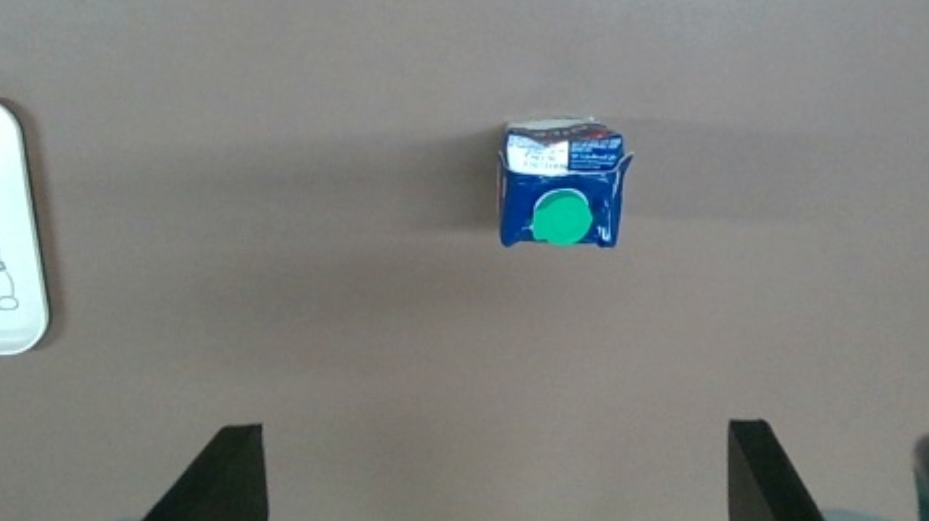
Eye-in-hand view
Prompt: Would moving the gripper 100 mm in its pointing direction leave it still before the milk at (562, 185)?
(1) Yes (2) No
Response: (1)

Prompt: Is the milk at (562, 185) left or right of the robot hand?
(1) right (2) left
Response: (1)

